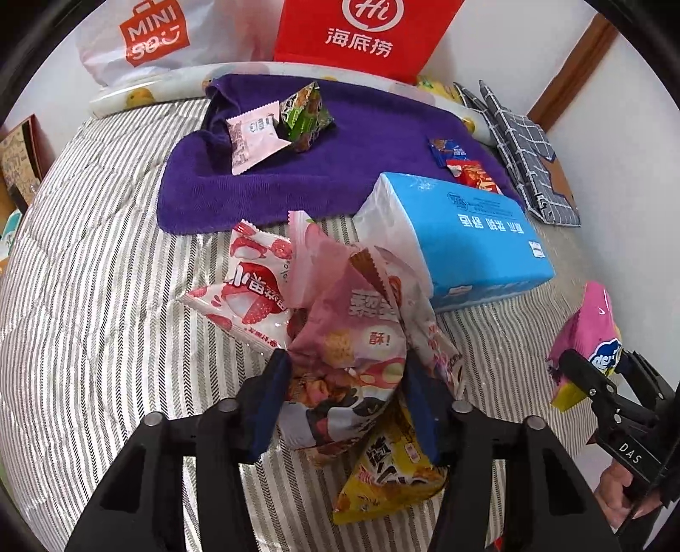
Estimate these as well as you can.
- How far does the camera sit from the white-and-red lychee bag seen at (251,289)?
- Around 130 millimeters
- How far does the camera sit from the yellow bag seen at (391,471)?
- Around 91 millimeters
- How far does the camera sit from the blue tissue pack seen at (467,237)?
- Around 143 millimeters
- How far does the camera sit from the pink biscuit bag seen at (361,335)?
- Around 101 millimeters
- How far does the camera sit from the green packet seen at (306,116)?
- Around 183 millimeters
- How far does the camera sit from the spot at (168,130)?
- Around 195 millimeters
